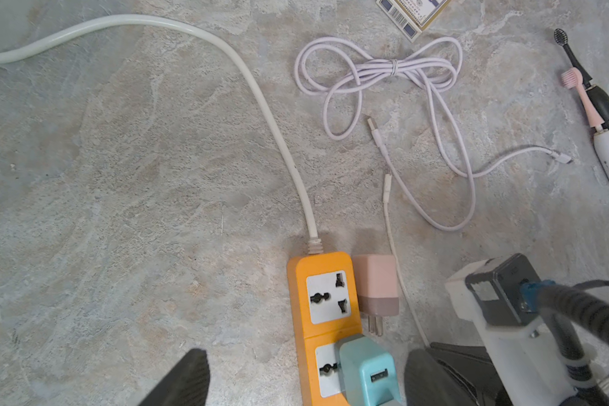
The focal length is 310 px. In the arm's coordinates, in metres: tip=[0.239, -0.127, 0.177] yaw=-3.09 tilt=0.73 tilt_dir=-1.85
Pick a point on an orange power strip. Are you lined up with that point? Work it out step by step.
Orange power strip: pixel (319, 275)
Going straight down, the gripper lands at: (251, 297)
Gap right in the picture ≈ 0.048 m
Gap up in the picture ≈ 0.016 m
Picture right, in the arm's axes = (cos(yaw), sin(yaw)) = (cos(-3.09), sin(-3.09)) = (-0.999, -0.052)
Picture up, in the arm's axes = (-sin(yaw), cos(yaw)) = (0.052, -0.999)
Move = gap right × picture right + gap up × picture up = 0.048 × (-0.999, -0.052) + 0.016 × (0.052, -0.999) = (-0.047, -0.018) m
Target = tip + move = (0.239, -0.127) + (-0.047, -0.018) = (0.192, -0.145) m
Length of the move = √((-0.047)² + (-0.018)²) = 0.050 m
Lined up (within 0.02 m)? 0.050 ≥ 0.02, so no
